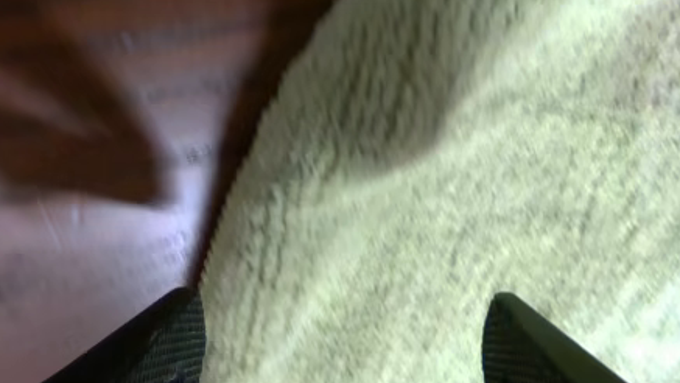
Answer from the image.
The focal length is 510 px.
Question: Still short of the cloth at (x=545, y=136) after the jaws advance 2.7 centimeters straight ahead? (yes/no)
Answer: Yes

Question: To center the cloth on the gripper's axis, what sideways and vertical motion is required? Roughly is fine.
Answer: Right 5 centimeters, then up 1 centimeter

